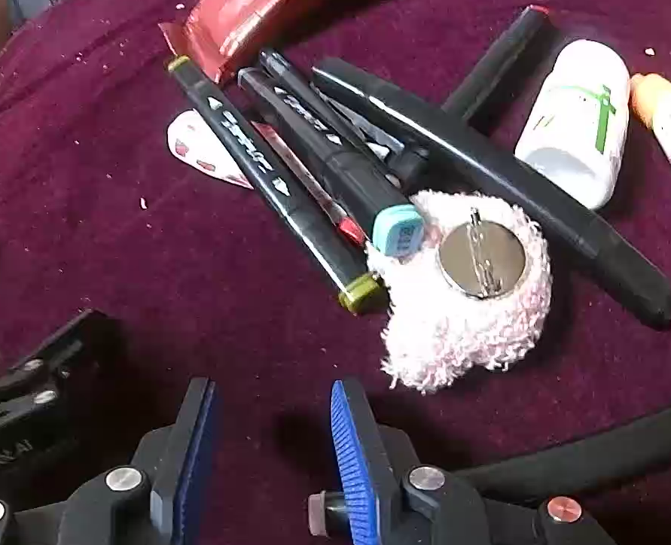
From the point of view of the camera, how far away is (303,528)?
0.386 feet

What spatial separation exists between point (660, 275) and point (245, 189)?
15.9cm

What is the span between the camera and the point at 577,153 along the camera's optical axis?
0.381ft

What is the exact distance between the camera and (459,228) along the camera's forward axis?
120 mm

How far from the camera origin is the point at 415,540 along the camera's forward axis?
0.219 ft

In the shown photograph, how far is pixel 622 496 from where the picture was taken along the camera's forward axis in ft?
0.311

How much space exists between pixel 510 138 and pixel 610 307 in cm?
7.3

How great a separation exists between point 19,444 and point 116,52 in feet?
1.108

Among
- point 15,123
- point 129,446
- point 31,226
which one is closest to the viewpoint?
point 129,446

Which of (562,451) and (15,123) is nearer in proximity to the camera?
(562,451)

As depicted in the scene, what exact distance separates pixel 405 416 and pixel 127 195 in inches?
6.96

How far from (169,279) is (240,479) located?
0.287 ft

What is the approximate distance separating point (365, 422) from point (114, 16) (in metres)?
0.477

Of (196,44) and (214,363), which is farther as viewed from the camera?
(196,44)

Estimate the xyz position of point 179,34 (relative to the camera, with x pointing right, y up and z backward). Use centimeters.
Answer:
(-9.5, 15.3, -25.7)

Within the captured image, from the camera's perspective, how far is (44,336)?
0.623ft

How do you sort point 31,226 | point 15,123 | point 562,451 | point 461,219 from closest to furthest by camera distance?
point 562,451, point 461,219, point 31,226, point 15,123

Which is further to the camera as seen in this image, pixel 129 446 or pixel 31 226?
pixel 31 226

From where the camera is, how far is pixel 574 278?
129 mm

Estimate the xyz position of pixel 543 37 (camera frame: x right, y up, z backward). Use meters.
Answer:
(0.096, 0.103, -0.174)

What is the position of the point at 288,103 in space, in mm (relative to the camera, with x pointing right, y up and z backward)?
(-18, 67, -175)

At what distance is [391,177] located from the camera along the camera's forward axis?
0.477 ft

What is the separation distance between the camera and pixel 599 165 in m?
0.115
